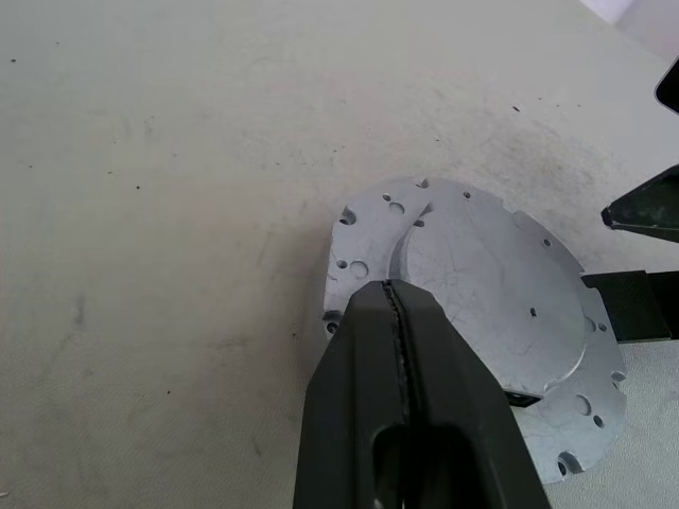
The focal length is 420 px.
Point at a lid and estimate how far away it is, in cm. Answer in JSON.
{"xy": [482, 309], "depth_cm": 12.1}
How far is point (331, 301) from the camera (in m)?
0.11
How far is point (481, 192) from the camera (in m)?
0.15
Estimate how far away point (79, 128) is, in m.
0.16
